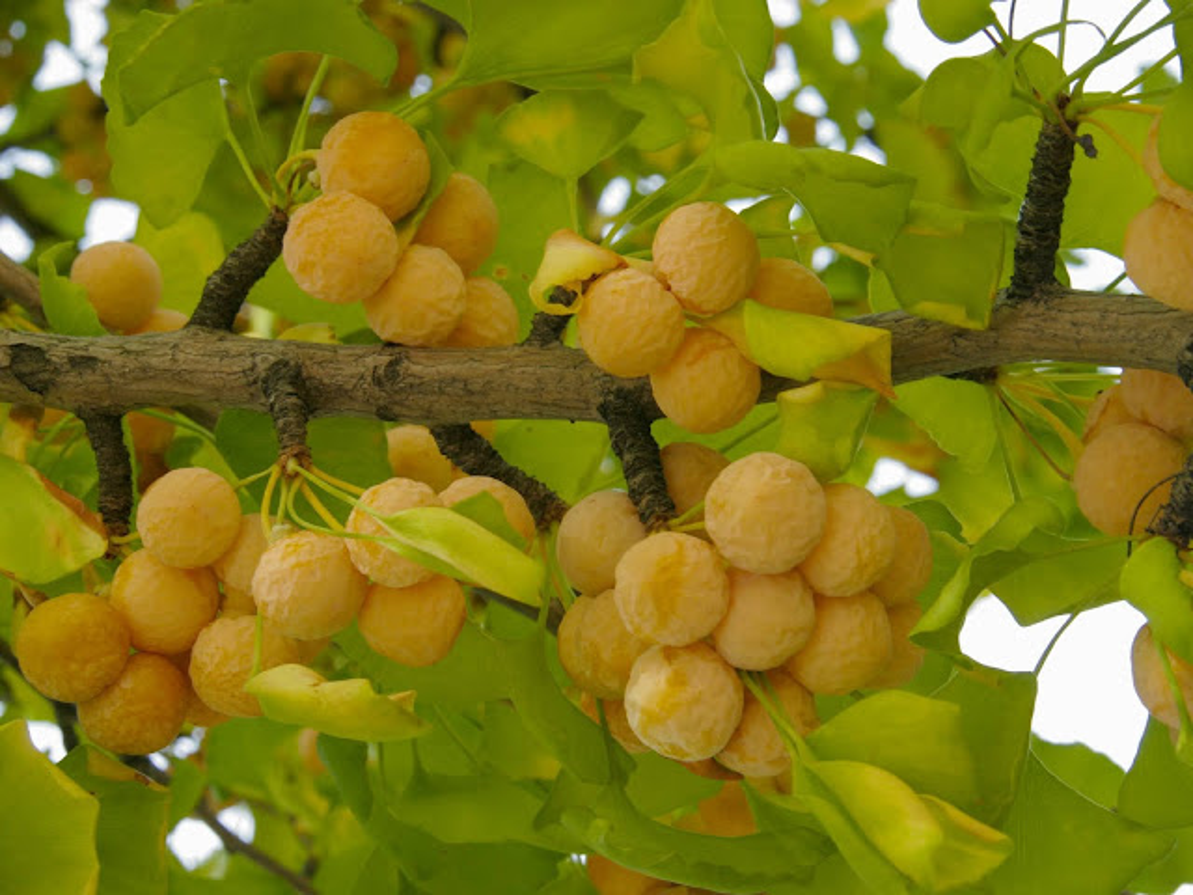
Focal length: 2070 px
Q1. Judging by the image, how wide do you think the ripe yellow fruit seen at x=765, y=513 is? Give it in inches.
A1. About 0.9in across.

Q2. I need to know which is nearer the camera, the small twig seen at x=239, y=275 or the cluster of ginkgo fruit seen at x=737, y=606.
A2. Should be the cluster of ginkgo fruit.

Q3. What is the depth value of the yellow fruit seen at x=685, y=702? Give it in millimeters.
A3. Around 415mm.

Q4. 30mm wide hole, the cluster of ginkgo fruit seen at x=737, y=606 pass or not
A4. no

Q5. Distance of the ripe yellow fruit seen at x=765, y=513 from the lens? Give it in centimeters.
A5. The camera is 40.7cm from the ripe yellow fruit seen at x=765, y=513.

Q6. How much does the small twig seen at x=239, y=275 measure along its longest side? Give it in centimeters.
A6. 3.4cm or so.

